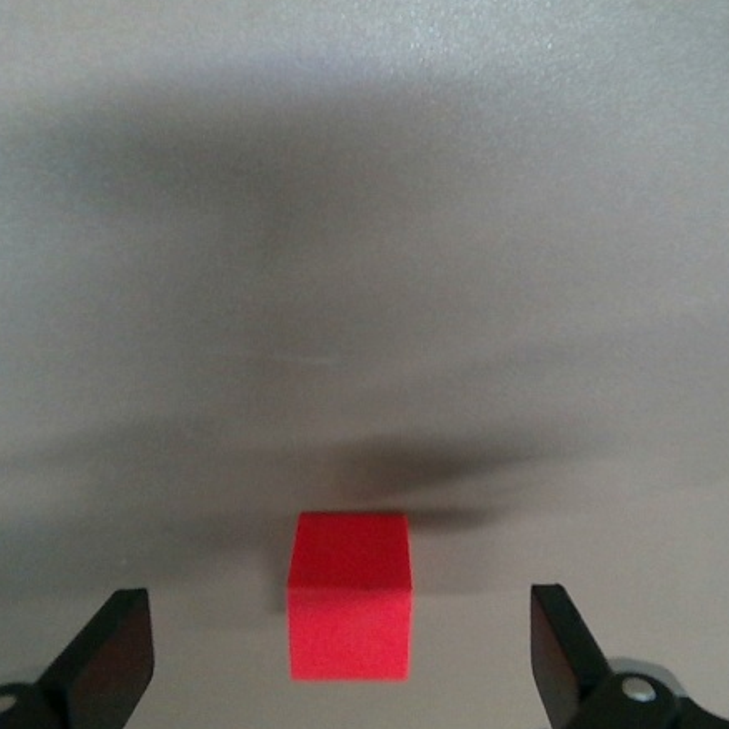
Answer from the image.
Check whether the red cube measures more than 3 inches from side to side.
no
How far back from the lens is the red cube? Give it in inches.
7
